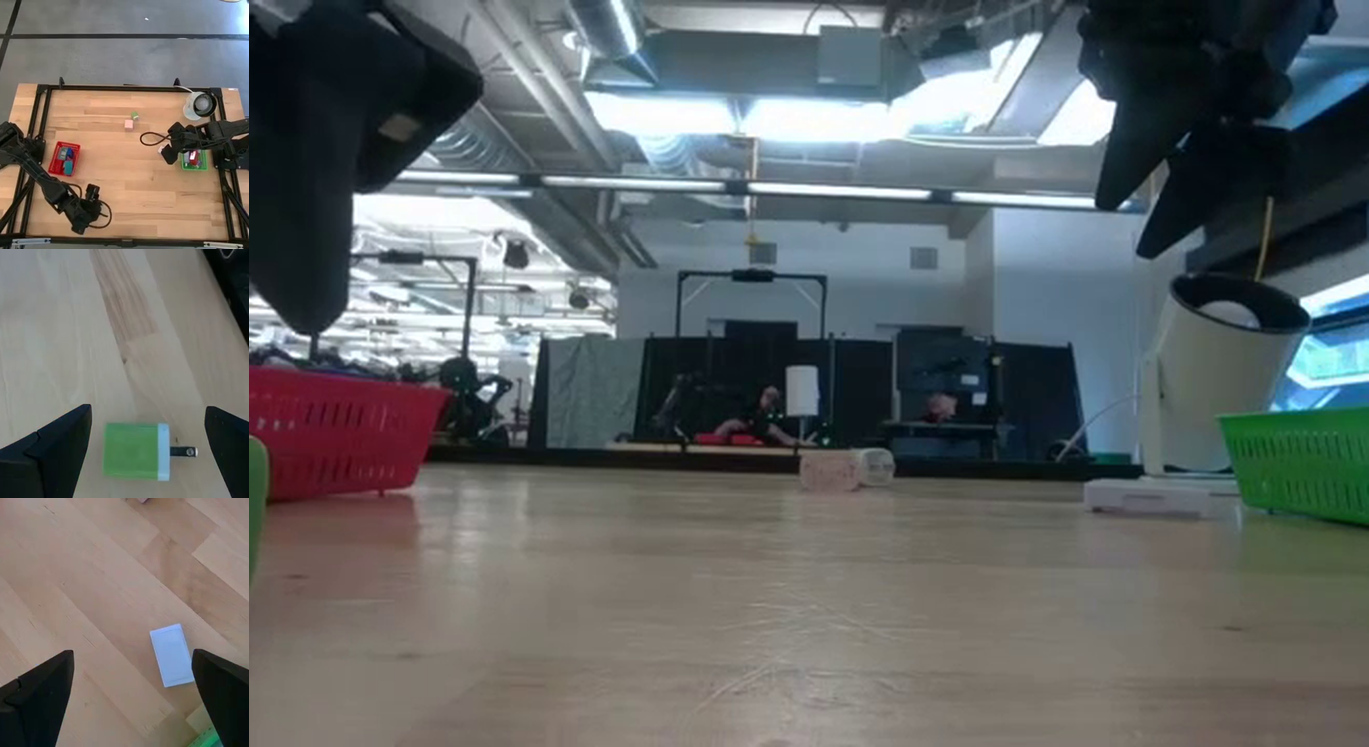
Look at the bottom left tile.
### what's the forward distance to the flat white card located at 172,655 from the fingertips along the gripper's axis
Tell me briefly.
Approx. 12 centimetres.

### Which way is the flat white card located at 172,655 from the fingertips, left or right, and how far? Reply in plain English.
5 centimetres to the right to line up with the flat white card located at 172,655.

